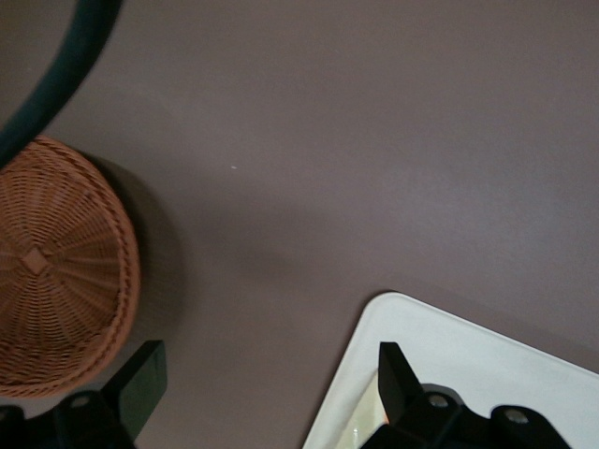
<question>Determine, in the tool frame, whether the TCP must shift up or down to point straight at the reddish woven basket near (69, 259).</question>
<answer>Down.</answer>
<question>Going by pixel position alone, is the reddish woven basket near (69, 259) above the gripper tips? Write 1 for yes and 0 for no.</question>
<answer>1.</answer>
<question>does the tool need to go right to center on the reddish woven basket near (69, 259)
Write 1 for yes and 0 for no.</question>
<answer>0</answer>
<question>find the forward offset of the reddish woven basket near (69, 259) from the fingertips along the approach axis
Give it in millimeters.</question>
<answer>Roughly 253 millimeters.</answer>
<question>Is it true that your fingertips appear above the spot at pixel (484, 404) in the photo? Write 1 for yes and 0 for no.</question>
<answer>1.</answer>
